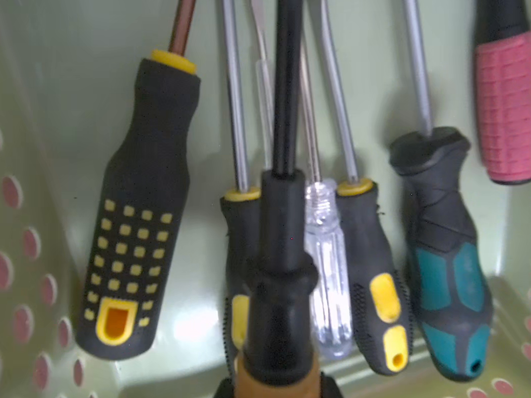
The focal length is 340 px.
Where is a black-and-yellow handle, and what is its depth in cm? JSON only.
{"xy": [379, 294], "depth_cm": 13.5}
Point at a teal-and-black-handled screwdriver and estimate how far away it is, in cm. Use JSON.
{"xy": [450, 288], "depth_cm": 13.5}
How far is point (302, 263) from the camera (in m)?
0.07
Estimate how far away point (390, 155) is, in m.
0.14
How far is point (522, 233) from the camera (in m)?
0.16
